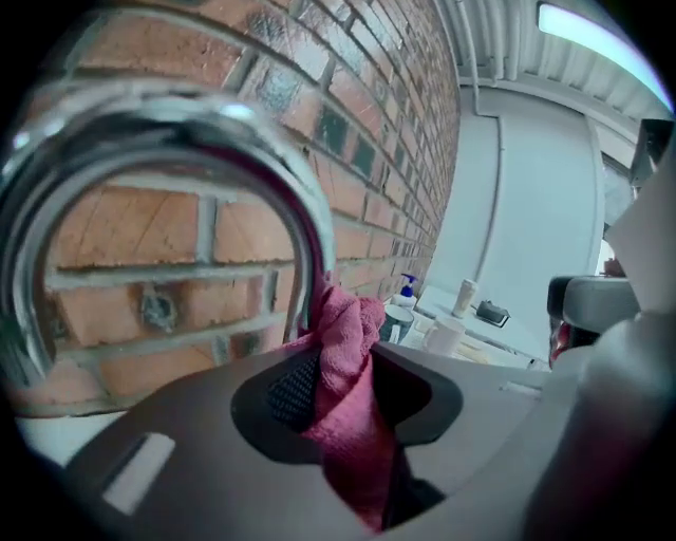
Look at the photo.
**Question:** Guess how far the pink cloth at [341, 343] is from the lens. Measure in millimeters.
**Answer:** About 82 millimeters from the camera.

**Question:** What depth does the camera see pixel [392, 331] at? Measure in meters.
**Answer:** About 0.308 meters from the camera.

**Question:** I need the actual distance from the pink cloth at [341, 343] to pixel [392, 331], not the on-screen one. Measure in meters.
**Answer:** Close to 0.267 meters.

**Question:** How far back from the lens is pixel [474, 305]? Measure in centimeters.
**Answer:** Depth: 88.1 centimeters.

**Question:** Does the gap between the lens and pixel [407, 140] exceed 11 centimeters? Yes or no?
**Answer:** Yes.

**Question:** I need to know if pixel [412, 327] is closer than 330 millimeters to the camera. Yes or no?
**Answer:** No.

